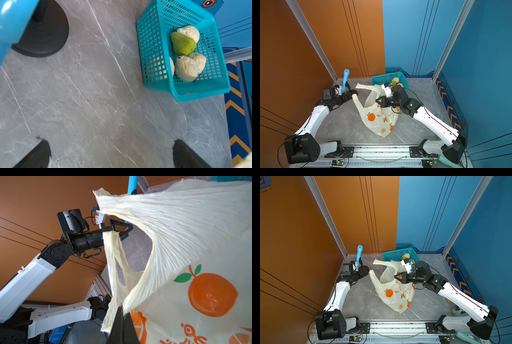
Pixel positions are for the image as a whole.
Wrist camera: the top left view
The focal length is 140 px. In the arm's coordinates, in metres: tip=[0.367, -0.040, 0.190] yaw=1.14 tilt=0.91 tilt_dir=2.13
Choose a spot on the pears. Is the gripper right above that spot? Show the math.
Pears: pixel (186, 69)
Where the gripper would land: (53, 125)
Offset right in the image ≈ 0.370 m
Offset up in the image ≈ 0.135 m
Image right, in the arm's axes = (cos(yaw), sin(yaw)) = (cos(1.14), sin(1.14)) = (0.418, 0.909)
Image up, in the arm's axes = (-sin(yaw), cos(yaw)) = (-0.909, 0.418)
Move = offset right · image right + offset up · image up = 0.370 · (0.418, 0.909) + 0.135 · (-0.909, 0.418) = (0.032, 0.393) m
Goal = tip + move = (0.367, -0.040) + (0.032, 0.393) = (0.399, 0.353) m
Distance to move = √(0.032² + 0.393²) = 0.394 m
Lined up (within 0.02 m)? 0.394 ≥ 0.02, so no
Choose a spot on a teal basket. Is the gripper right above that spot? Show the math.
Teal basket: pixel (196, 96)
Where the gripper would land: (53, 125)
Offset right in the image ≈ 0.300 m
Offset up in the image ≈ 0.050 m
Image right, in the arm's axes = (cos(yaw), sin(yaw)) = (cos(1.14), sin(1.14)) = (0.418, 0.909)
Image up, in the arm's axes = (-sin(yaw), cos(yaw)) = (-0.909, 0.418)
Move = offset right · image right + offset up · image up = 0.300 · (0.418, 0.909) + 0.050 · (-0.909, 0.418) = (0.080, 0.294) m
Goal = tip + move = (0.367, -0.040) + (0.080, 0.294) = (0.447, 0.254) m
Distance to move = √(0.080² + 0.294²) = 0.305 m
Lined up (within 0.02 m)? 0.305 ≥ 0.02, so no
